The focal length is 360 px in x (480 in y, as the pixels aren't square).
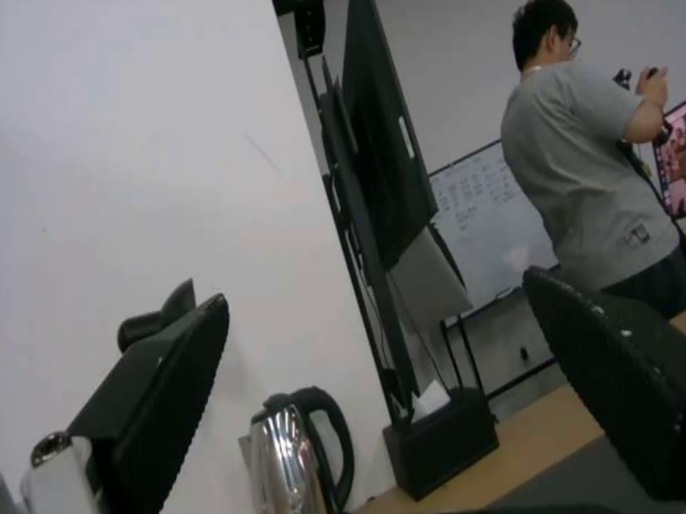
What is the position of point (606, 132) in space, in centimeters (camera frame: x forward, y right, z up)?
(114.6, 85.8, 30.4)

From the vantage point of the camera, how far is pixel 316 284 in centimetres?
83.9

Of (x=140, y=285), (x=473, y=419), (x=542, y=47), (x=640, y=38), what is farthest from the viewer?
(x=640, y=38)

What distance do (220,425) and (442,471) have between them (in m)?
0.475

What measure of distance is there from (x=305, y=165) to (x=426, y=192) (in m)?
0.296

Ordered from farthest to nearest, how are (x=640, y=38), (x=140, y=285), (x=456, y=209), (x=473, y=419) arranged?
(x=640, y=38), (x=456, y=209), (x=140, y=285), (x=473, y=419)

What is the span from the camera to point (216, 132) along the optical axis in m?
0.883

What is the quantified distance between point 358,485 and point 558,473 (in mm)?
401

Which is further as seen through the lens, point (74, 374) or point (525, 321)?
point (525, 321)

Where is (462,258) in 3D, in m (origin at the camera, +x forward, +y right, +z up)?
(2.881, 0.970, -0.011)

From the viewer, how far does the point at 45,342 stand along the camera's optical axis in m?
0.798

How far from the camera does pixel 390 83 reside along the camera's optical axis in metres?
0.863

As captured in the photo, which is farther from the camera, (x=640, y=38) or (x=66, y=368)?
(x=640, y=38)

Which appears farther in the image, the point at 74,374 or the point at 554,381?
the point at 554,381

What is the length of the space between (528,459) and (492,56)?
360.1cm

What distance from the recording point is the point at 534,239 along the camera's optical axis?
9.660ft

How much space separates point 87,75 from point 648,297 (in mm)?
1705

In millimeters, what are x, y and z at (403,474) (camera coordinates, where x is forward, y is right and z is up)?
(699, 119, -323)

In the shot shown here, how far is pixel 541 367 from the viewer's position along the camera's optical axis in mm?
3078

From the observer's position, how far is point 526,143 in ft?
4.284

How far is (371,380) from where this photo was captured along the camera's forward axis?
2.682ft

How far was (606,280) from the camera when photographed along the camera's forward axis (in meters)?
1.194

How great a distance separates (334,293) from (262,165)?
0.298 metres
